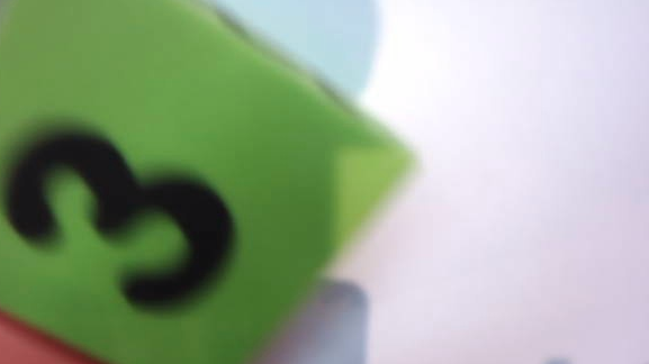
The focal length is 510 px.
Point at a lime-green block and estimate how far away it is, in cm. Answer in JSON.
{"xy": [125, 64], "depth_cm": 5.9}
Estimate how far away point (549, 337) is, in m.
0.126
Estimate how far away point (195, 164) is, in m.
0.062
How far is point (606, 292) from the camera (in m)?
0.121
